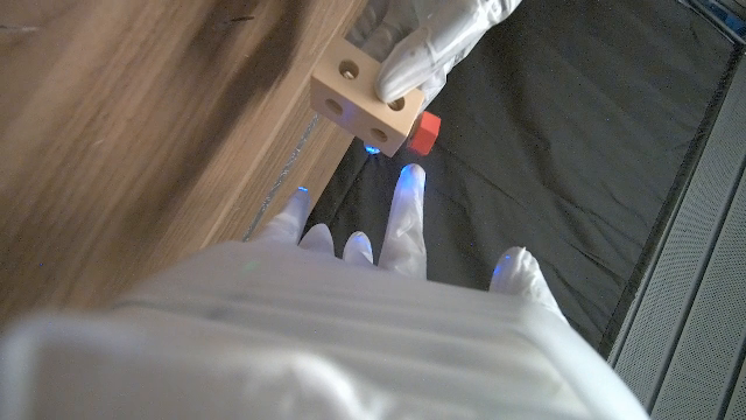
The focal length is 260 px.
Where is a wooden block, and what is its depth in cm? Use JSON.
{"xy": [361, 104], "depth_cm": 14.1}
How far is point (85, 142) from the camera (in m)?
0.132
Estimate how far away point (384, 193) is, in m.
0.627
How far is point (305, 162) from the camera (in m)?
0.422
